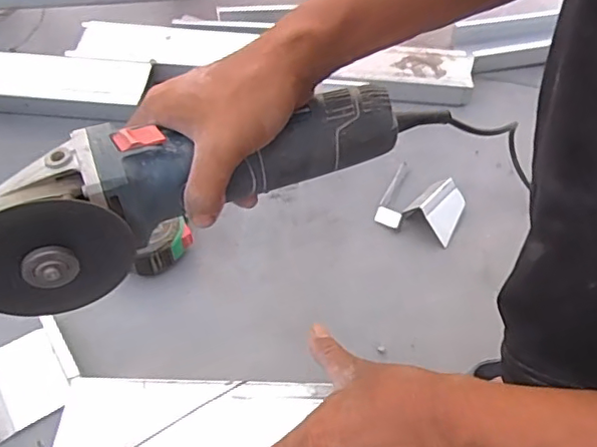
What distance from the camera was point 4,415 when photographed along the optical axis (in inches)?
18.42

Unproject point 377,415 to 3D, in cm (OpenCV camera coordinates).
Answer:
(4.9, 11.8, 34.8)

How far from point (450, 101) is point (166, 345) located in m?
0.482

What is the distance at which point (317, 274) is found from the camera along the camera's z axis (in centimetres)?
56.5

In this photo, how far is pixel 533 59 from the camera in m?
0.786

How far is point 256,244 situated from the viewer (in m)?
0.589

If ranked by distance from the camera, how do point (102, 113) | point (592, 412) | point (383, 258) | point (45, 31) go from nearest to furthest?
point (592, 412), point (383, 258), point (102, 113), point (45, 31)

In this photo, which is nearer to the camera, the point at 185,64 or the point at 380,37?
the point at 380,37

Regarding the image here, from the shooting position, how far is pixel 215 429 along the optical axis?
43.2cm

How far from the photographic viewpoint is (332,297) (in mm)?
546

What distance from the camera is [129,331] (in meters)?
0.491

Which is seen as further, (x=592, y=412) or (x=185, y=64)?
(x=185, y=64)

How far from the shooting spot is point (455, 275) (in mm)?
563

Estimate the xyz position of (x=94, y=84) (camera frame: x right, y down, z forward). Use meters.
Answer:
(-0.244, -0.167, 0.696)

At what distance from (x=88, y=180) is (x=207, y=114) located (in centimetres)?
7.8

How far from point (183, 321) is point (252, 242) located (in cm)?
11.8

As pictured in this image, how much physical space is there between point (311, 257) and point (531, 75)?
0.451 m

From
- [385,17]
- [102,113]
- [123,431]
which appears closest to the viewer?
[385,17]

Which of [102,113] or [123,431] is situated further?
[102,113]

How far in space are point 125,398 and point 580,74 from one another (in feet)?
1.260

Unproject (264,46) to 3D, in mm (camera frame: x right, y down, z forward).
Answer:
(-20, -106, 344)

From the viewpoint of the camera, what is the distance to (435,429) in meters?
0.331

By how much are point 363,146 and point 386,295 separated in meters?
0.196
